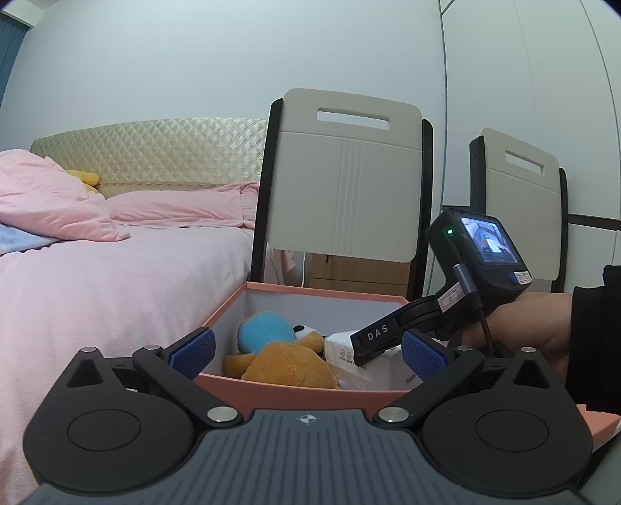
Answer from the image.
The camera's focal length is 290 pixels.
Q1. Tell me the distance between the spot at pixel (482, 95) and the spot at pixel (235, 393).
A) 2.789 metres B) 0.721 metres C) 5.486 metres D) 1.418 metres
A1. D

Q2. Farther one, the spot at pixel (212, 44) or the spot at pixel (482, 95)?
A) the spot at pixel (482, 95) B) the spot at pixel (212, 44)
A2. B

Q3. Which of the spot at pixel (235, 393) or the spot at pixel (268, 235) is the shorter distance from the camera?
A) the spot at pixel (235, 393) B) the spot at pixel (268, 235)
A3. A

